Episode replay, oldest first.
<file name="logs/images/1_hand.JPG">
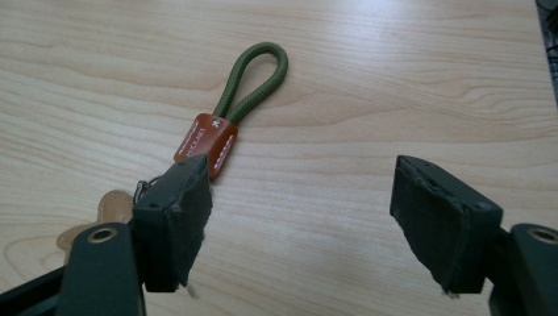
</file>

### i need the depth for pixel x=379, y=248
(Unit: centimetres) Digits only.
13.7

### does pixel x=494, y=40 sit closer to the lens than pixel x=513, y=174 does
No

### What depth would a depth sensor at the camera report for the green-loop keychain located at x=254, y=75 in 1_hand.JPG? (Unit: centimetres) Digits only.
18.5

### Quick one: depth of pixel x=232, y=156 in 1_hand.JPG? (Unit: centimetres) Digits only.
16.1

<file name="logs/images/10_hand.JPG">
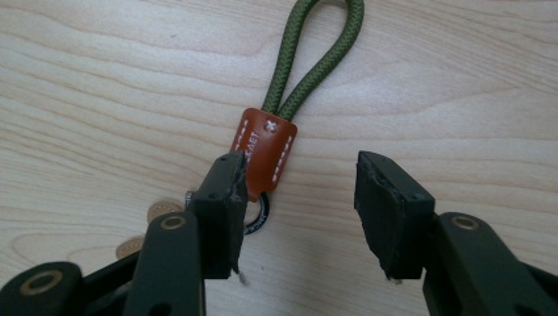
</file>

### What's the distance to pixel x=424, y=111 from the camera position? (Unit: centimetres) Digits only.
13.0

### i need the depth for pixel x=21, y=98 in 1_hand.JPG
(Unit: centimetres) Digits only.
18.3

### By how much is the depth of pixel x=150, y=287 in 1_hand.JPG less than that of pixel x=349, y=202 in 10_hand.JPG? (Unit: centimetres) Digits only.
6.2

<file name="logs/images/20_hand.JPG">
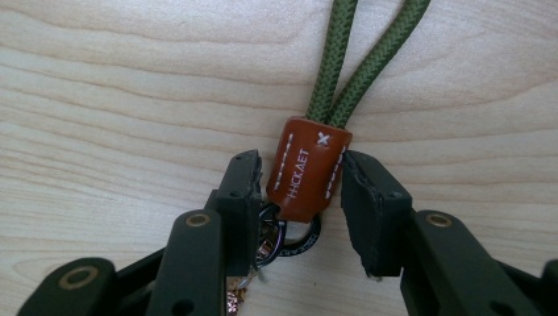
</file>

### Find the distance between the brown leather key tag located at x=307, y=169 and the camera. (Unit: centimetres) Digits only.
8.5

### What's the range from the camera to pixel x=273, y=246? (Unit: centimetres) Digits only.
9.9

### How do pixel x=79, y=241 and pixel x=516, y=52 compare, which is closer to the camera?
pixel x=516, y=52

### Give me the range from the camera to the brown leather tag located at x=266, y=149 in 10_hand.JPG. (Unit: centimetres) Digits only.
12.3

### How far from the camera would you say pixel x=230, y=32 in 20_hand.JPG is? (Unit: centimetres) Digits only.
10.2

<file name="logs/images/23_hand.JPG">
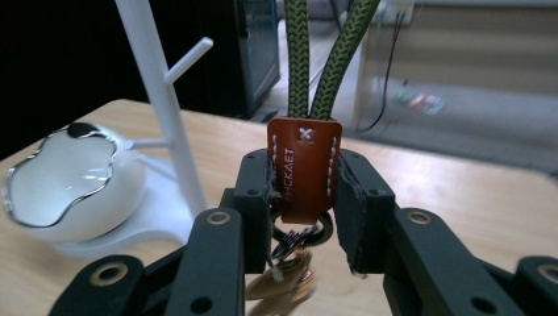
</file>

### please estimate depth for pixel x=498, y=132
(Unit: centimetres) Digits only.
147.9

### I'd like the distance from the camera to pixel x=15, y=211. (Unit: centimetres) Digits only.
28.7

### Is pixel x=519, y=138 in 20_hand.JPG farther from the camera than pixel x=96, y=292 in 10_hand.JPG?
Yes

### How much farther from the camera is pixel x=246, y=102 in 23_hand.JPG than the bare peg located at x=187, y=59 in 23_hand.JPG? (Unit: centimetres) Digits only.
135.2

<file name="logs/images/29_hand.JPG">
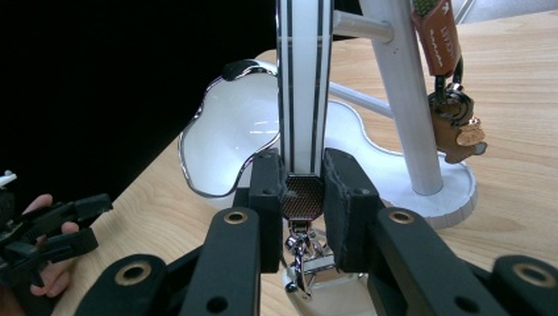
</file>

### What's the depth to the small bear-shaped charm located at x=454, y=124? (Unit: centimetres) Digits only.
16.4

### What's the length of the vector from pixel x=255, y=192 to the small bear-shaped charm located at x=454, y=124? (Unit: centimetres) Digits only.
14.2

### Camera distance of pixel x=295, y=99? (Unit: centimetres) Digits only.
8.7

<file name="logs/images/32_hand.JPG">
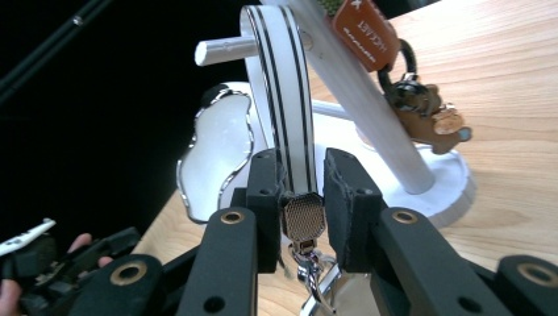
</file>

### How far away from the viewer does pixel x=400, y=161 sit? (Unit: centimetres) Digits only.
16.4

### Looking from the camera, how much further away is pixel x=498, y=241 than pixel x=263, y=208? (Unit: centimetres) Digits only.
6.9

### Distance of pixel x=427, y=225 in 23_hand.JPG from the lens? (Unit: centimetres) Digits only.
6.8

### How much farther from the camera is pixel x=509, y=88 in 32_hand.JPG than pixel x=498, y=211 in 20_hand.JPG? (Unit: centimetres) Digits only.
8.0

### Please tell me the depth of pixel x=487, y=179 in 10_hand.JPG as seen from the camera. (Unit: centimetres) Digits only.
13.1

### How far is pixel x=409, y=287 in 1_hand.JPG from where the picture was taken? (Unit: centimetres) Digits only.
13.0

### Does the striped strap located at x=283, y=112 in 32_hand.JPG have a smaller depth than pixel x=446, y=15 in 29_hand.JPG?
Yes

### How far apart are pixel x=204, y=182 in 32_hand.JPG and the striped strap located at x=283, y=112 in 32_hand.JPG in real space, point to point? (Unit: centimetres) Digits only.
21.6

